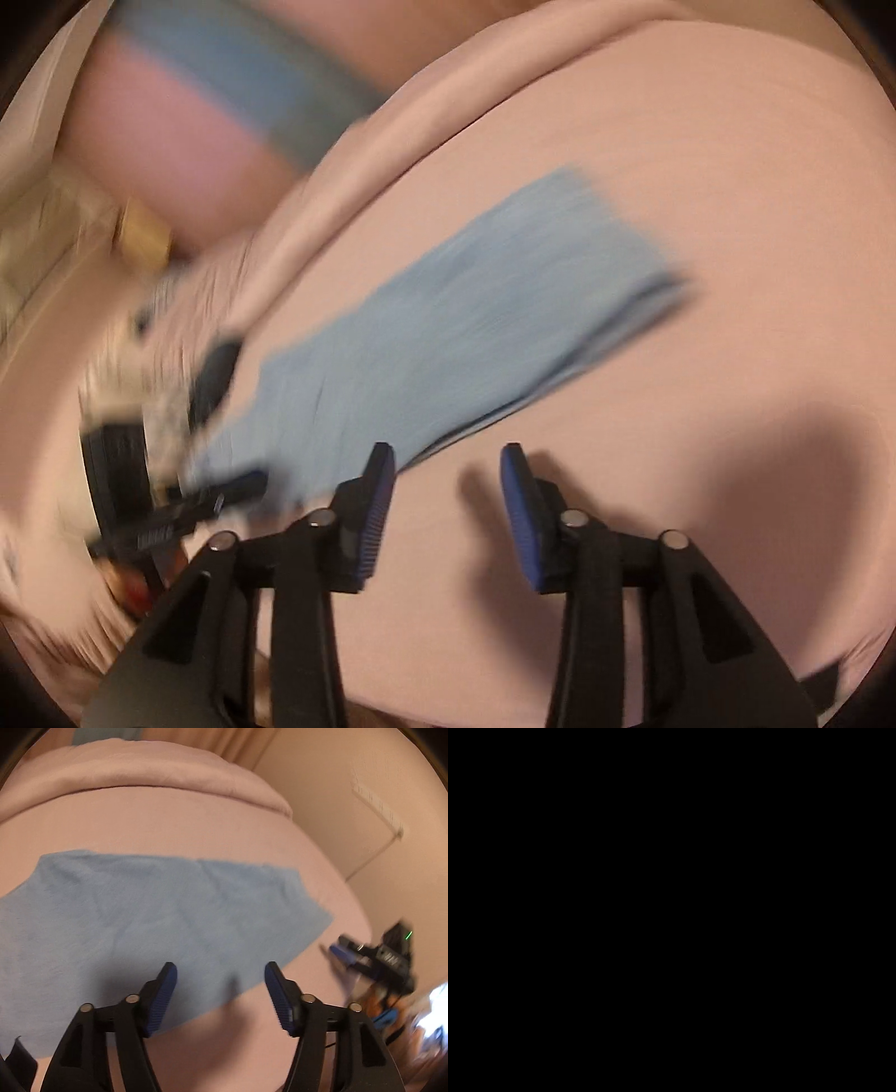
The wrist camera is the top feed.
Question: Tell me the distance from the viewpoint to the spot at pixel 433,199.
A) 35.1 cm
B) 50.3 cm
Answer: A

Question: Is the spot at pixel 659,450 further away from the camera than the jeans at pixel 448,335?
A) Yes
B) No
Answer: B

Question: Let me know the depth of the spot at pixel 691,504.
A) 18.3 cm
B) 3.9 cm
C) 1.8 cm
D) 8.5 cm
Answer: D

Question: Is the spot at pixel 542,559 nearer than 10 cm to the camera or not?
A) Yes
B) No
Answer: A

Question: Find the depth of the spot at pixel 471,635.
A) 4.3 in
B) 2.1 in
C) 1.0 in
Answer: A

